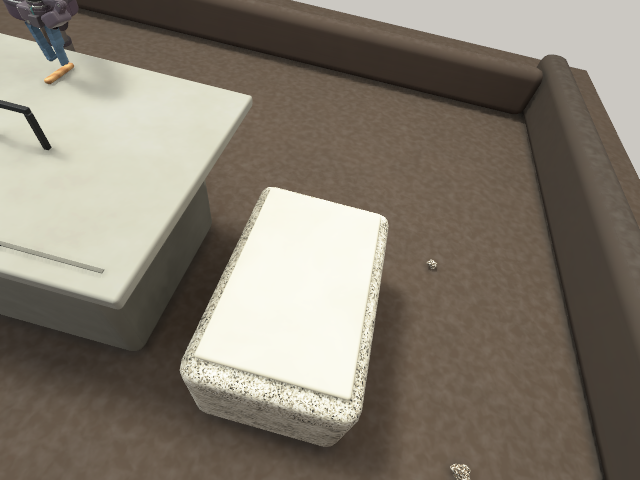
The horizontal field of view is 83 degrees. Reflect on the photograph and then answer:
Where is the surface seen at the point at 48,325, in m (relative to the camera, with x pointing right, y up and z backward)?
(-1.146, -0.361, -1.540)

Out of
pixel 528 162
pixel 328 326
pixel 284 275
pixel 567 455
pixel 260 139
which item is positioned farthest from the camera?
pixel 528 162

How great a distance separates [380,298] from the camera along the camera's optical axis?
1926 millimetres

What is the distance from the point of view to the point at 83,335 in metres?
1.53

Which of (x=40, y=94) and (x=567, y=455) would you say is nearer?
(x=40, y=94)

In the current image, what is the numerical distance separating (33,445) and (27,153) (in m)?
1.06

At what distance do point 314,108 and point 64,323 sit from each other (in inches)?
87.91

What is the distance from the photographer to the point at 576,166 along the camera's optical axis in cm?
223.0

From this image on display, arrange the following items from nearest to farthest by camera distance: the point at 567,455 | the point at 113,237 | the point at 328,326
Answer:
the point at 113,237 < the point at 328,326 < the point at 567,455

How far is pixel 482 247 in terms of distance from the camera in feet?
7.35

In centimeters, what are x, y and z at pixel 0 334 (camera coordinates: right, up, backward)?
(-137.7, -40.7, -157.2)

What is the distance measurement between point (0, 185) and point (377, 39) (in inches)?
110.77

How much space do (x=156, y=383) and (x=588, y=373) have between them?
195.6 centimetres

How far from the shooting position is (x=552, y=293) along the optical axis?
209.4 centimetres

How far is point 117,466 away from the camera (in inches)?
52.98

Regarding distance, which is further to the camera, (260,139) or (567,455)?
(260,139)

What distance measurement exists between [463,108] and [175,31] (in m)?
2.70

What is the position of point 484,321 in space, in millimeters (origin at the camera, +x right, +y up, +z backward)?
(867, -430, -1923)

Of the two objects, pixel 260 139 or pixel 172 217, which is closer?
pixel 172 217

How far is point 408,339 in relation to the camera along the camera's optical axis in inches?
71.04

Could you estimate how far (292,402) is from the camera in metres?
1.10

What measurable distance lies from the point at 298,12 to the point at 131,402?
3043 millimetres

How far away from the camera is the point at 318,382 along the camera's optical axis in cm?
110.9
